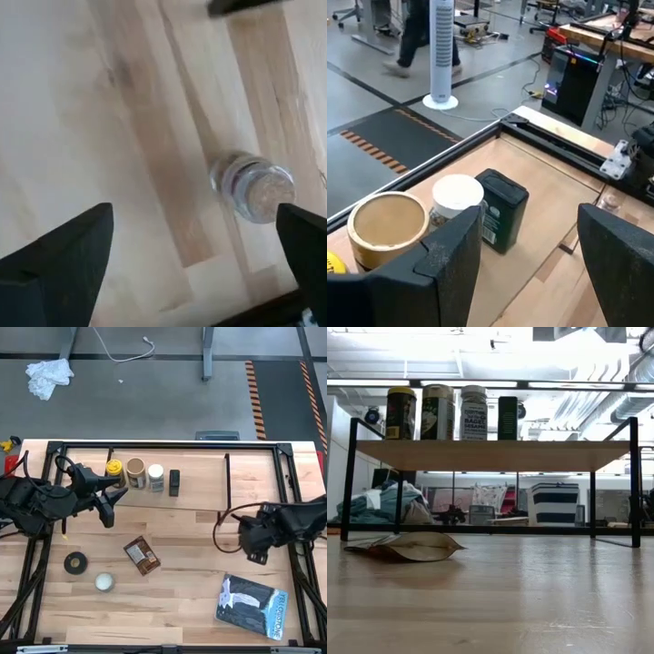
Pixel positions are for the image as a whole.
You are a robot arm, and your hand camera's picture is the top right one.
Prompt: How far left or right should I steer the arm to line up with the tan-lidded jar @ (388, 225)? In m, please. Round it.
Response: 0.10m to the left

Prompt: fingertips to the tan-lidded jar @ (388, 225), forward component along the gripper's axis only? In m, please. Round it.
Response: 0.10m

